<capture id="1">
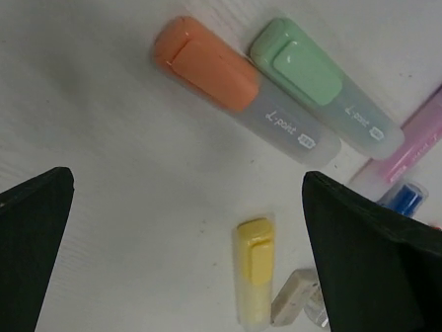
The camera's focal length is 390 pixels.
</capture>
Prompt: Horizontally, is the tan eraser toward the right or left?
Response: right

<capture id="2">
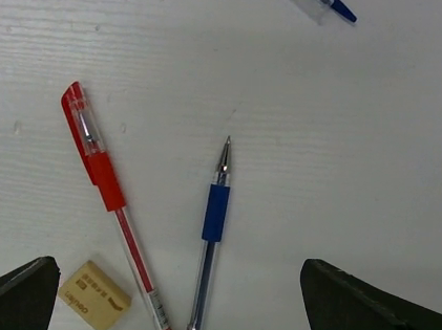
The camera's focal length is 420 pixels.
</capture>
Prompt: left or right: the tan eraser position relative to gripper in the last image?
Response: left

